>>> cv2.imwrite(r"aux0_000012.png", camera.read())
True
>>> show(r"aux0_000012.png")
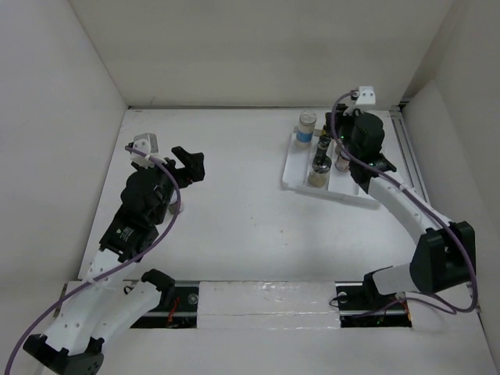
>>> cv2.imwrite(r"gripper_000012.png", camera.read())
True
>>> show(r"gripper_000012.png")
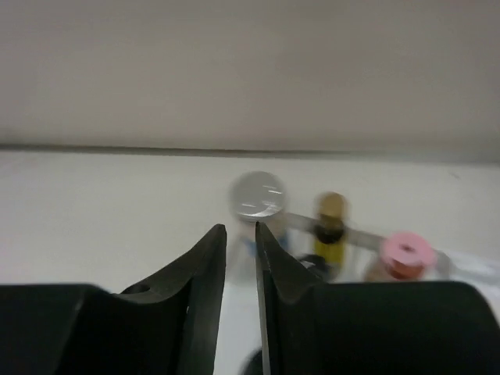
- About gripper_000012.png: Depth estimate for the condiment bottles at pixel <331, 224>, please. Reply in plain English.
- The distance from the camera to the condiment bottles at pixel <331, 224> is 30.3 cm.
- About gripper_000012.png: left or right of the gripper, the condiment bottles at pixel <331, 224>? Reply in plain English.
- The side of the gripper that the condiment bottles at pixel <331, 224> is on is the right.
